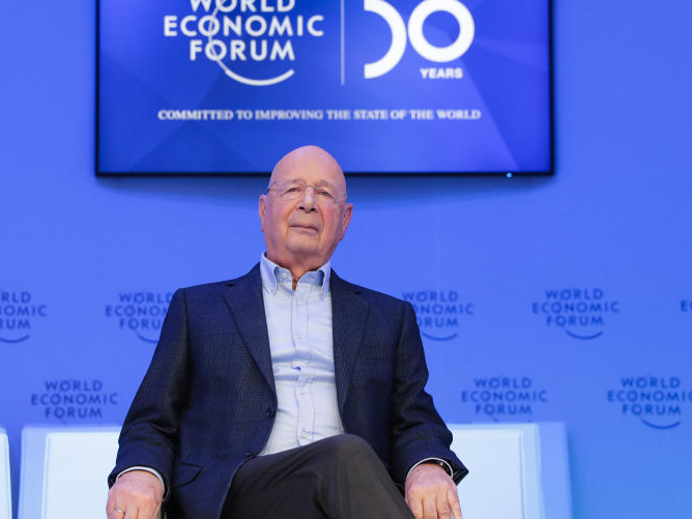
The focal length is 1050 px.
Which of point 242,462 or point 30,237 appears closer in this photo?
point 242,462

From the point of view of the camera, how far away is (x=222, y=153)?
3.57 metres

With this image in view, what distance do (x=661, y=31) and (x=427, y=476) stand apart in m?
2.28

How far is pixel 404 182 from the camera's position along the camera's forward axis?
3.66 metres

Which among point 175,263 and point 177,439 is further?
point 175,263

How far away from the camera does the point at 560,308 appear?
12.0 feet

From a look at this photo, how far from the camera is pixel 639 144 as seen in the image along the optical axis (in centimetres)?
371

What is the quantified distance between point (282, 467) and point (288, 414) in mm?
276

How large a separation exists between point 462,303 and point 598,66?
961 millimetres

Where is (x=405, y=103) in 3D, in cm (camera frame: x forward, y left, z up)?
(363, -21, 54)

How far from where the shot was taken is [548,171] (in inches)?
143

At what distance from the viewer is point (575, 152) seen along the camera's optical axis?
12.1ft

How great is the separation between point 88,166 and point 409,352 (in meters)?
1.69

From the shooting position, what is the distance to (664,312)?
12.1ft

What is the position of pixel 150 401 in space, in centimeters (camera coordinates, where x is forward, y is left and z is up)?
(220, 41, -30)

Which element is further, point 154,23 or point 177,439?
point 154,23

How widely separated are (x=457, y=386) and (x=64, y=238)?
1.46m

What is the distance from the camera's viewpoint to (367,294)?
241cm

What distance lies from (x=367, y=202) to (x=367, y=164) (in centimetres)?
14

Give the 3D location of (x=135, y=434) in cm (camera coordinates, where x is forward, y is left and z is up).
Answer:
(215, 43, -36)

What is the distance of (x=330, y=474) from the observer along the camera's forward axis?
6.08ft
